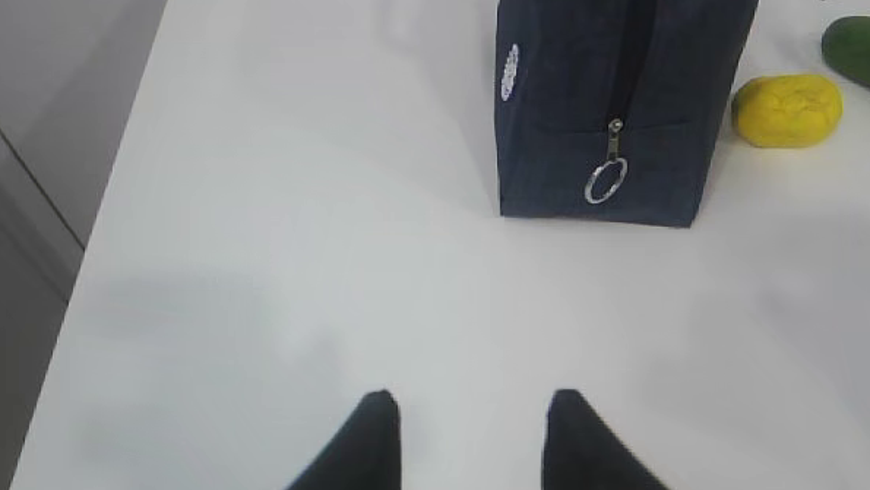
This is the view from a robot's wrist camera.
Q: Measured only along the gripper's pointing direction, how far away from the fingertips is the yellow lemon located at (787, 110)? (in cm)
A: About 39.2 cm.
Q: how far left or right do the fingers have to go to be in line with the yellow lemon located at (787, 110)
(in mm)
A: 217 mm to the right.
